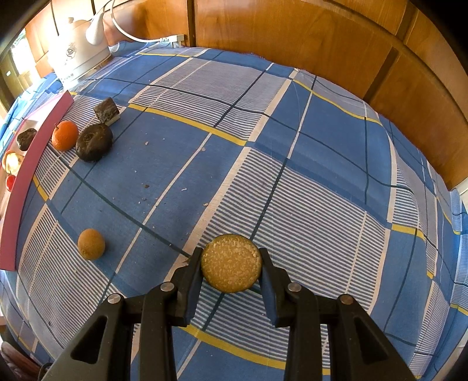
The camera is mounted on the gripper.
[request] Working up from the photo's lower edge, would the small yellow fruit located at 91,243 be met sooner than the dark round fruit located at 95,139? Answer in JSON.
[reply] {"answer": "yes"}
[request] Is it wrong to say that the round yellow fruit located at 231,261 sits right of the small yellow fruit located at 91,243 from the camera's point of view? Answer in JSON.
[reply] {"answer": "no"}
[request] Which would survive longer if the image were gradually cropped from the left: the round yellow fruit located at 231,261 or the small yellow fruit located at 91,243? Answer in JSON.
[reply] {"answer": "the round yellow fruit"}
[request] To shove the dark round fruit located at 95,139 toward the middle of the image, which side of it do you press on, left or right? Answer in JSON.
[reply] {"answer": "left"}
